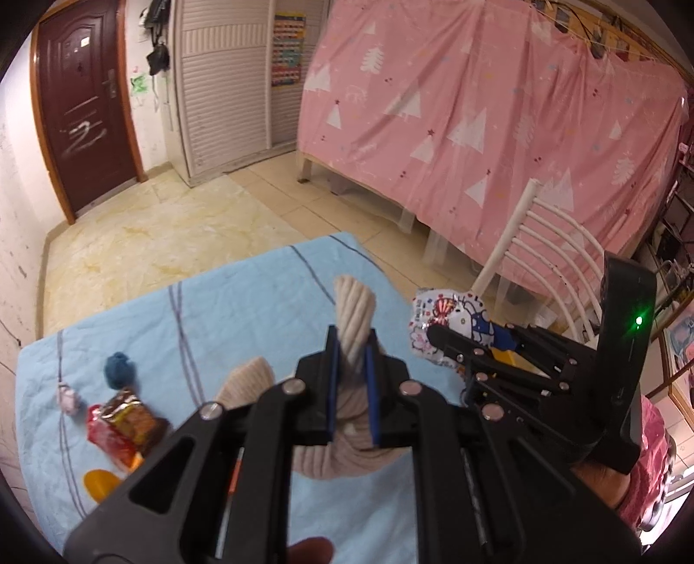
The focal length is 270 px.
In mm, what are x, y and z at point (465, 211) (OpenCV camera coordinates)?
(539, -294, 1158)

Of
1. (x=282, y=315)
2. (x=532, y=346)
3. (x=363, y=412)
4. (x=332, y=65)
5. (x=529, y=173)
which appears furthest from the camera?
(x=332, y=65)

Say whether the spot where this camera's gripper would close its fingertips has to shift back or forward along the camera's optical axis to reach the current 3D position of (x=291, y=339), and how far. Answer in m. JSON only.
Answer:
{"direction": "forward", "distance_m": 0.122}

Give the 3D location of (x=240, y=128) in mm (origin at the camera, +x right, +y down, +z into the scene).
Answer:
(-874, -1154, 1763)

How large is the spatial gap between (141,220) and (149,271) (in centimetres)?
59.0

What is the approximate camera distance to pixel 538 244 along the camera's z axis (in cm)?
99.8

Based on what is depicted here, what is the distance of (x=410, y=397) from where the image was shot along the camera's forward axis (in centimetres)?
7.2

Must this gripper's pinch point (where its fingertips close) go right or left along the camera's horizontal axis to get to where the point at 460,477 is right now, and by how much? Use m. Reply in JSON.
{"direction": "right", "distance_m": 0.024}

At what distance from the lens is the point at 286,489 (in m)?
0.045

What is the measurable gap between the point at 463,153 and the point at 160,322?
127.7cm

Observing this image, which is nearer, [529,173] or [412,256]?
[529,173]

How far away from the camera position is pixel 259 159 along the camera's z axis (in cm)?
206.8

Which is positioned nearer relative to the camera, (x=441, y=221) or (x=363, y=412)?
(x=363, y=412)

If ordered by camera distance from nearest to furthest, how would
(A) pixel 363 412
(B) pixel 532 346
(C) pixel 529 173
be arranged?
(A) pixel 363 412
(B) pixel 532 346
(C) pixel 529 173

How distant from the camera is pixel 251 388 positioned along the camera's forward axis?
11.0 centimetres

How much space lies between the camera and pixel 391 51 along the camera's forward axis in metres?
1.021

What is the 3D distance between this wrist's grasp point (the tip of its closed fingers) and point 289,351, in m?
0.134

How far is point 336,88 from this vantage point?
1.291m

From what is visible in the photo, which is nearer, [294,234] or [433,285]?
[433,285]

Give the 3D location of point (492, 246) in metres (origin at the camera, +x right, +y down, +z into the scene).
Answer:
(0.668, -0.130, 1.131)

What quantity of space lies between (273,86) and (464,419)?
7.836 ft

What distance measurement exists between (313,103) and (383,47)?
581 mm

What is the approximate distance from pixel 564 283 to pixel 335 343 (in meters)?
0.542

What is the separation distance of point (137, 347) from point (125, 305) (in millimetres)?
66

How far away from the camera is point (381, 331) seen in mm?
272

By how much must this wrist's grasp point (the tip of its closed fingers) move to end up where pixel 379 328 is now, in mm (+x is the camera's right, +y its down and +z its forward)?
(30, 22, 143)

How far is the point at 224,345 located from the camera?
0.776 ft
